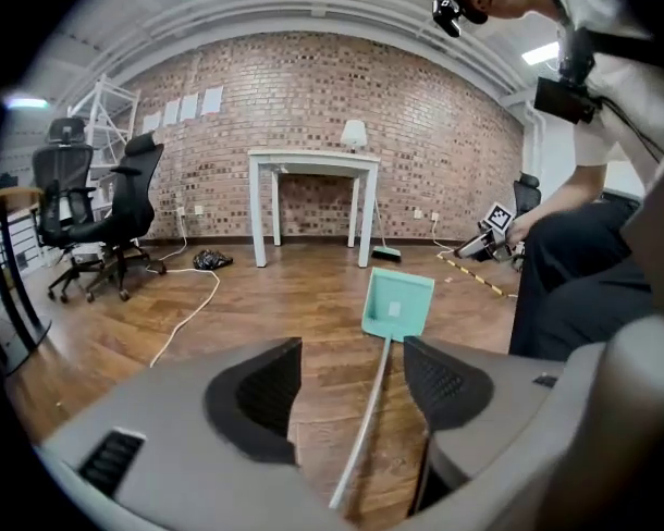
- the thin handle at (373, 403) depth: 0.30 meters
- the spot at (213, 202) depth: 1.36 meters
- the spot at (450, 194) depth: 1.53 meters
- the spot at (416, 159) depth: 1.37 meters
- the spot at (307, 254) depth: 1.35 meters
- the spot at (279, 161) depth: 0.84 meters
